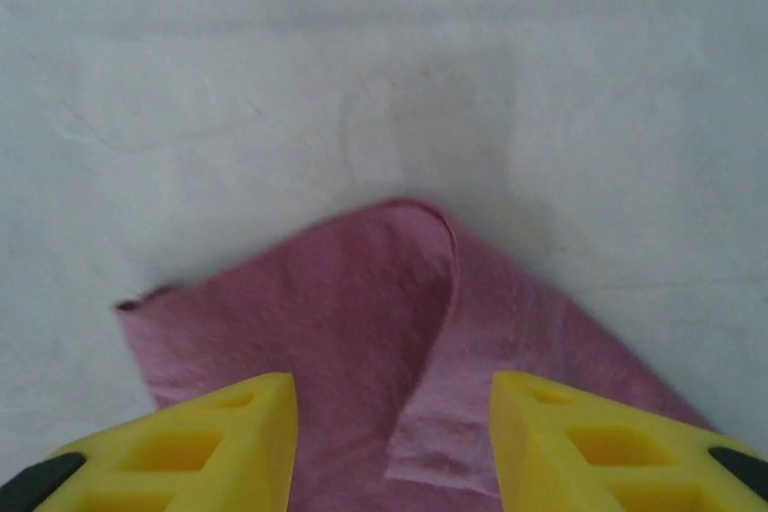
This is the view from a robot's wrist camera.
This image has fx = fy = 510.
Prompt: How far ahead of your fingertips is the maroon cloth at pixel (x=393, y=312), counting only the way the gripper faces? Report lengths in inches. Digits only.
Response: 1.1

